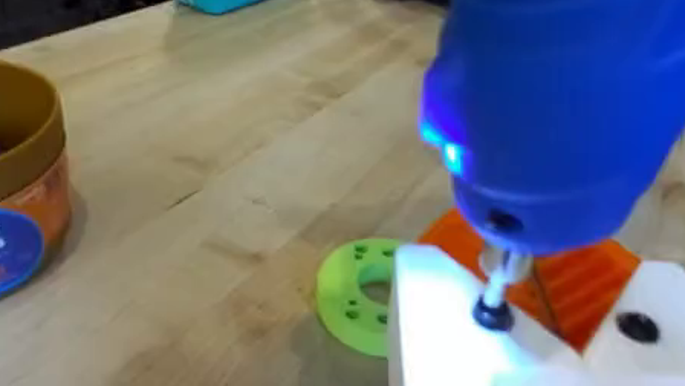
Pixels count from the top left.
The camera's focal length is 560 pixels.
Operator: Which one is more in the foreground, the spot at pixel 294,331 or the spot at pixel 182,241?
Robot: the spot at pixel 294,331
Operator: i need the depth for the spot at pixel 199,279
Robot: 377 millimetres
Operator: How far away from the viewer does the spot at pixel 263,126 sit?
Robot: 540 millimetres
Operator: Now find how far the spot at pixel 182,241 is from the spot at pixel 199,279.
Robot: 41 millimetres
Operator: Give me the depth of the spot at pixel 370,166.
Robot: 504 millimetres
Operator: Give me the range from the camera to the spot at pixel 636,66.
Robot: 72 millimetres
